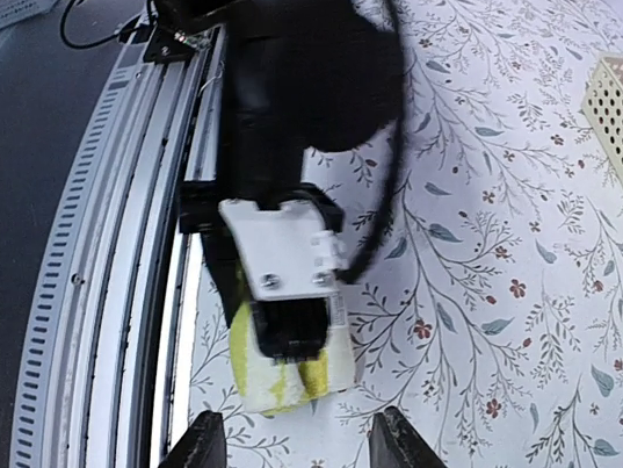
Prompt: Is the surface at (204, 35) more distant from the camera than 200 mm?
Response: Yep

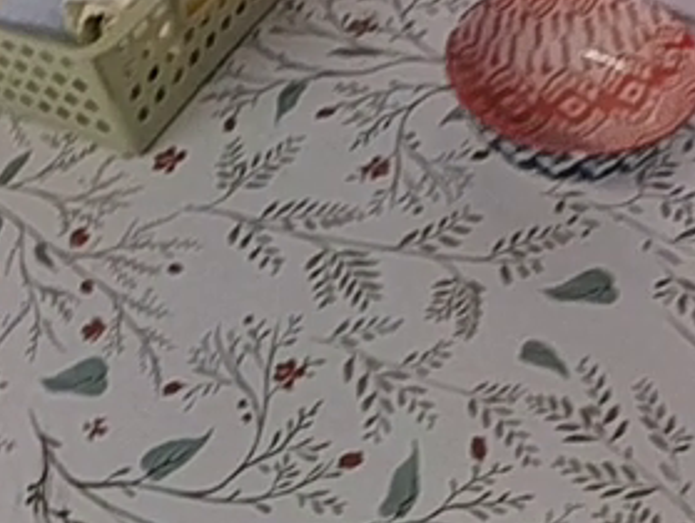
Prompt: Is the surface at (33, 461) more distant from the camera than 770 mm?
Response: Nope

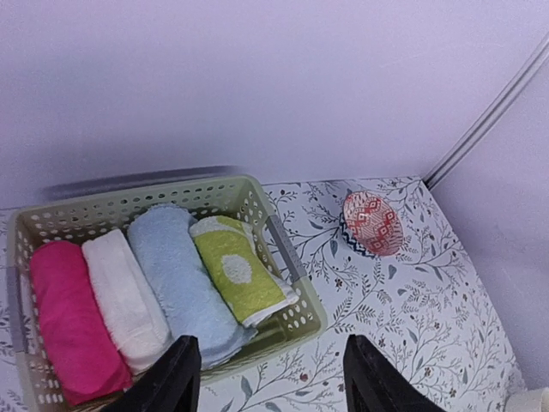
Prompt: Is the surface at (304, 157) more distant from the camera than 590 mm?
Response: Nope

